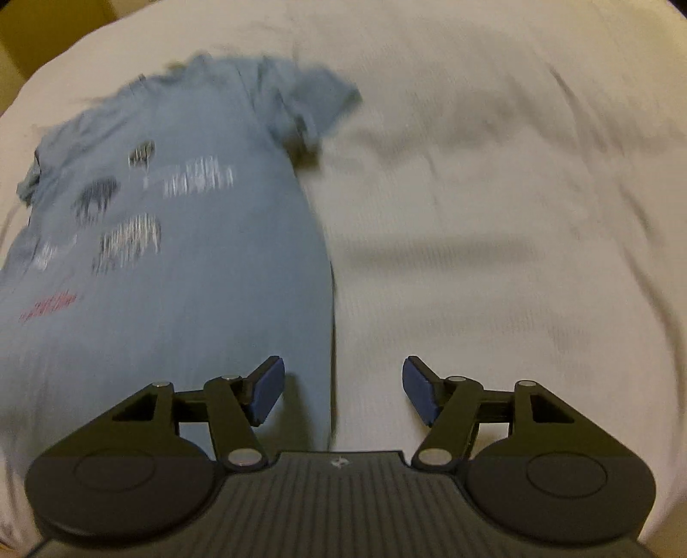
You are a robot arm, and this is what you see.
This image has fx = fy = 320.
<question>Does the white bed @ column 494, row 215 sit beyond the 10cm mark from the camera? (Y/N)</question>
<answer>Y</answer>
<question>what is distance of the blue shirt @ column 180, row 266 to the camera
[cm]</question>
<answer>23.2</answer>
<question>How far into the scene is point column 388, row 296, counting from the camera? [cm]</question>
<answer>21.5</answer>
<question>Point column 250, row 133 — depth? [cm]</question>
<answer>28.4</answer>
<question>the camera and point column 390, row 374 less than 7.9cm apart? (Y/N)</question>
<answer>N</answer>
